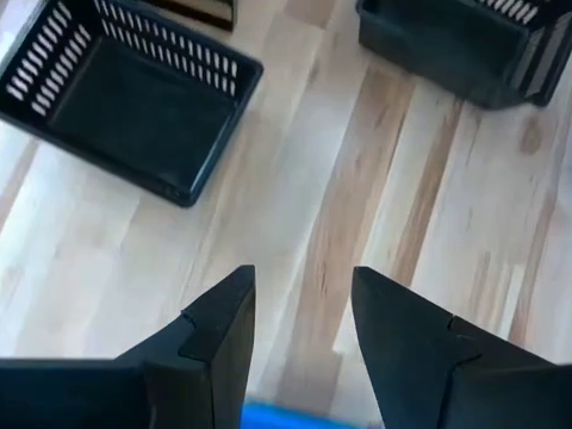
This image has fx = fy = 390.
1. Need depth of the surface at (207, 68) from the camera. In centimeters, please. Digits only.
29.2
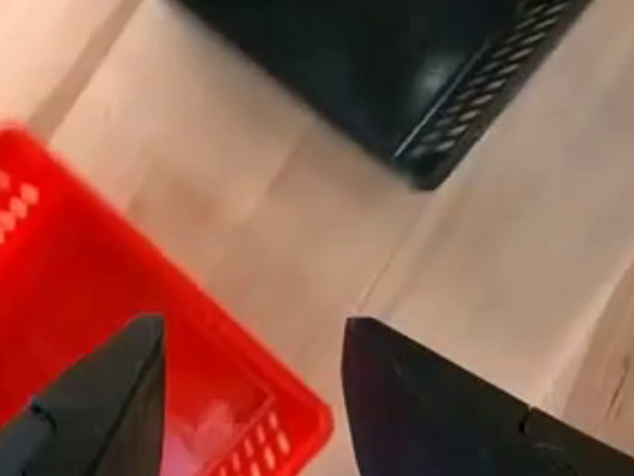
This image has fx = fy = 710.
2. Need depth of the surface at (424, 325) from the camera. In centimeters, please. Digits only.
29.8
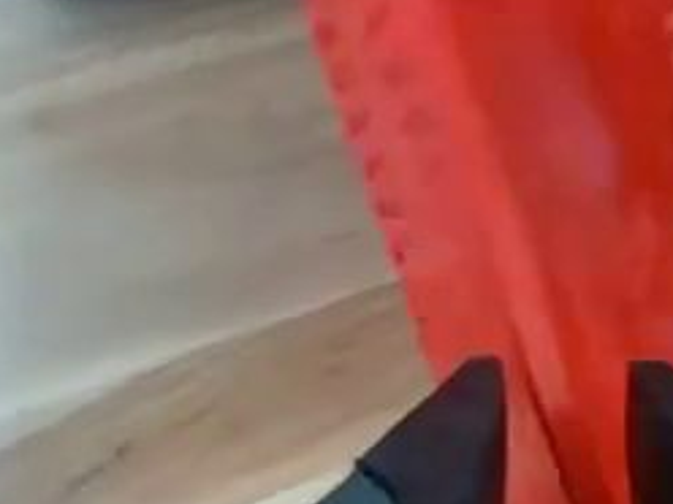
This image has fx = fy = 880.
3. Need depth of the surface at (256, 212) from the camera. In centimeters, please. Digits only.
25.1
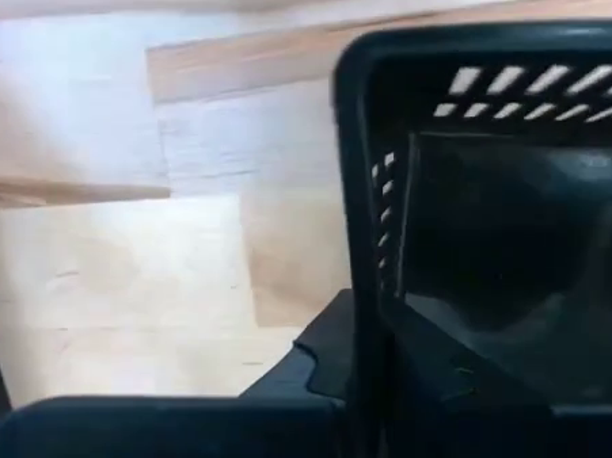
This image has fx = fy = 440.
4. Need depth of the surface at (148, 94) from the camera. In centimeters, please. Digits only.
14.9
